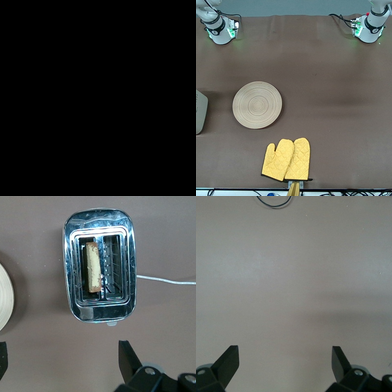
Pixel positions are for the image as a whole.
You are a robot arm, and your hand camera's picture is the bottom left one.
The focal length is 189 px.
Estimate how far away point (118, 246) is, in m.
0.421
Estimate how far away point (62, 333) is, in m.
0.619
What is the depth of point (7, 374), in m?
0.644
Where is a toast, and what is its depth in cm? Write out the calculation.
Location: (93, 267)
Edge pixels: (92, 242), (95, 291)
Apparent size = sqrt((95 - 92)^2 + (291 - 242)^2) = 49 px
Actual size ≈ 10.1 cm
Depth = focal length * actual size / apparent size = 189 * 10.1 / 49 = 39.0 cm
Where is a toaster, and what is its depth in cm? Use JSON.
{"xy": [71, 275], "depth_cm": 41.2}
